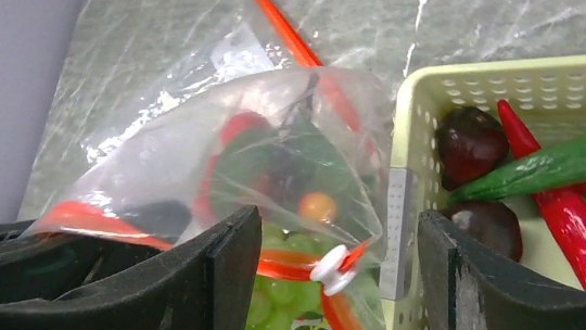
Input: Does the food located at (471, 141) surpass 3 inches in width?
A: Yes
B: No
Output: B: No
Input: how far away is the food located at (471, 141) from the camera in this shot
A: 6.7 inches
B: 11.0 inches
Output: B: 11.0 inches
